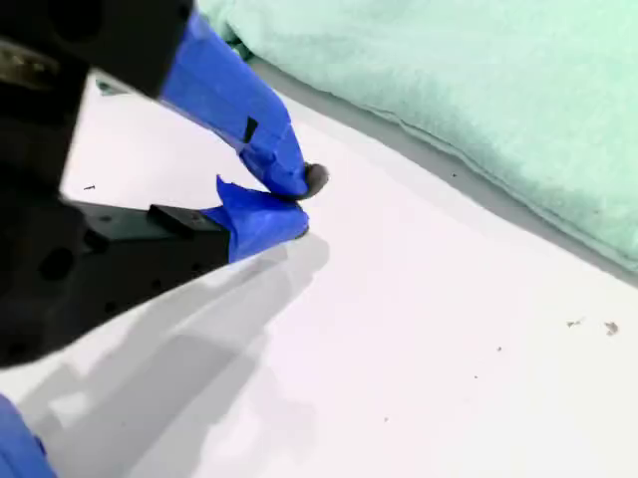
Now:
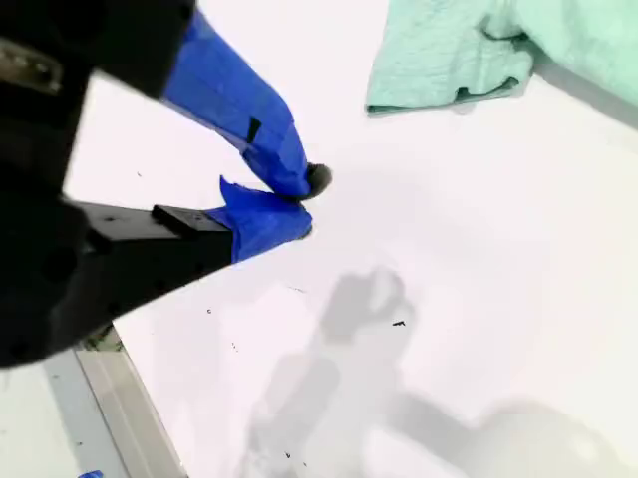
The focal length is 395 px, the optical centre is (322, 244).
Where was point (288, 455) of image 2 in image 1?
out of view
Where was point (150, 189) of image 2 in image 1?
out of view
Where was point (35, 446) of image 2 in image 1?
out of view
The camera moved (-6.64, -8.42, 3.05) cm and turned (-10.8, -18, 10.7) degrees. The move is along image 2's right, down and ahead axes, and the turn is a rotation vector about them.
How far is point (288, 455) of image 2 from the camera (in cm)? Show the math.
Match in image 1: out of view, so can't triangulate
Estimated depth ≈ 17.6 cm
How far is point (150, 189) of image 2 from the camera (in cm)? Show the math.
Match in image 1: out of view, so can't triangulate
Estimated depth ≈ 25.3 cm
